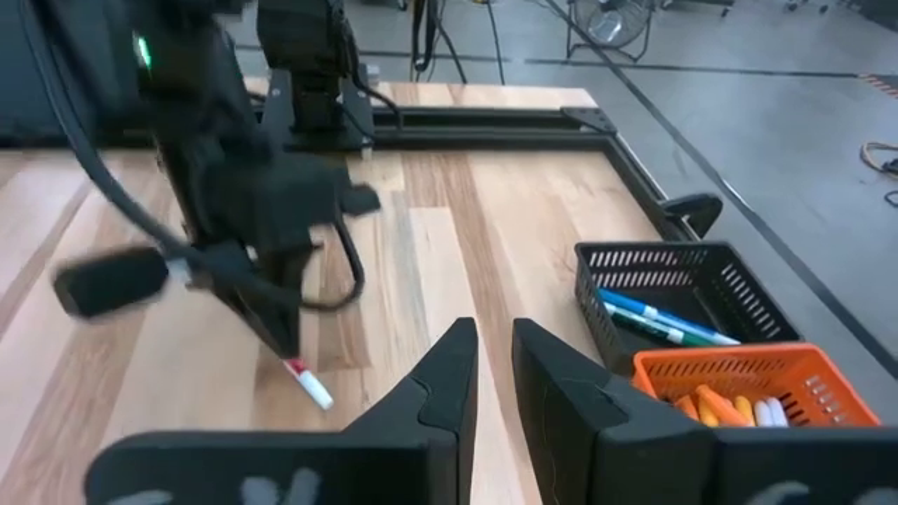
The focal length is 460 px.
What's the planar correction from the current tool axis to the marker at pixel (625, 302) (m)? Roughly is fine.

Right: 0.14 meters; down: 0.12 meters.

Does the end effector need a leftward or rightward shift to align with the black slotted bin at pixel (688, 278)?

Right.

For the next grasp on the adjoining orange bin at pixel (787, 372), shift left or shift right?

Right.

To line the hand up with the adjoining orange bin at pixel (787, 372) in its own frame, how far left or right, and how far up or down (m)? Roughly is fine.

Right: 0.25 meters; down: 0.15 meters.

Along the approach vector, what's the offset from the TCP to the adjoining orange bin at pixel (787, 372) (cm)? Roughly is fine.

Around 20 centimeters.

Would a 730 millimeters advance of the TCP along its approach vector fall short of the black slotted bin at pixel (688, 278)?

No.

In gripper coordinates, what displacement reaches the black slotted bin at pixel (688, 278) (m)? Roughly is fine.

Right: 0.22 meters; down: 0.12 meters; forward: 0.30 meters.

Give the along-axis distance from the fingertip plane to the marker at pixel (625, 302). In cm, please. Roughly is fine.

Around 27 centimeters.

